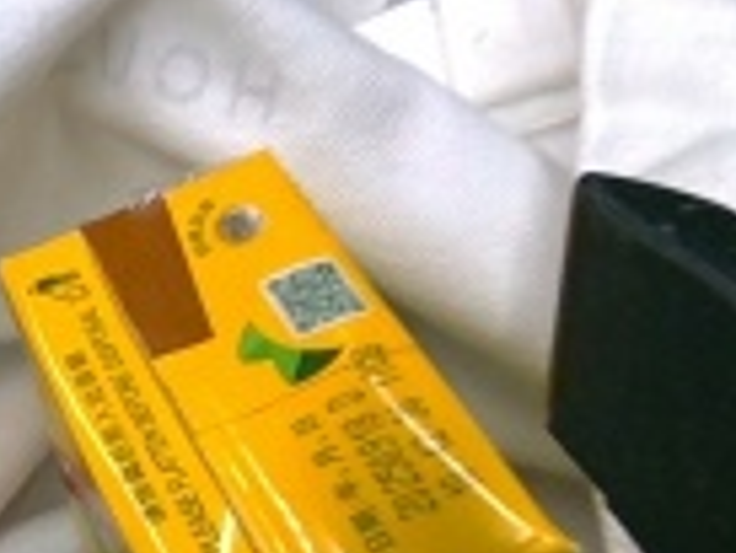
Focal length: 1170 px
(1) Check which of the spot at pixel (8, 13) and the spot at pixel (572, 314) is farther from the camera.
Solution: That's the spot at pixel (8, 13).
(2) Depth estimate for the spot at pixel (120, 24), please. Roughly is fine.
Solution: Approximately 0.17 m.
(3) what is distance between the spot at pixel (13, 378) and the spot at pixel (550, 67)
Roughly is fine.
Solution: My estimate is 0.11 m.
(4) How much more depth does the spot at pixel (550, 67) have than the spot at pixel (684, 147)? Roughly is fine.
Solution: Something like 0.06 m.
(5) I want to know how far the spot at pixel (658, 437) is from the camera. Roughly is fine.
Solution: 0.09 m or so.
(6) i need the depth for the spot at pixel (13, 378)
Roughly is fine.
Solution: That's 0.22 m.
